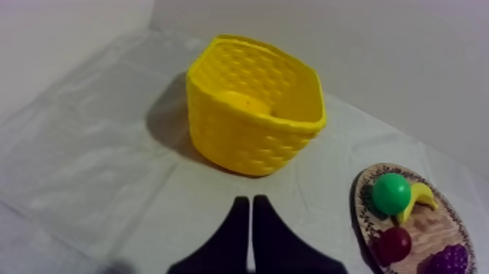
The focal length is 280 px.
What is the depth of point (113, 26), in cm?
54.7
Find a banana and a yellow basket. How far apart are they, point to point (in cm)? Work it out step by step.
Banana: pixel (421, 193), depth: about 43.9 cm
Yellow basket: pixel (231, 130), depth: about 32.7 cm
Difference in the image plane: about 36.0 cm
Depth difference = 43.9 - 32.7 = 11.2 cm
Distance = sqrt(difference in the image plane^2 + depth difference^2) = sqrt(36.0^2 + 11.2^2) = 37.7 cm
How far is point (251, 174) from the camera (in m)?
0.383
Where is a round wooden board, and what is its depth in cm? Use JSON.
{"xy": [435, 227], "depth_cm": 42.1}
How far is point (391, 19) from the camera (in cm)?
56.9
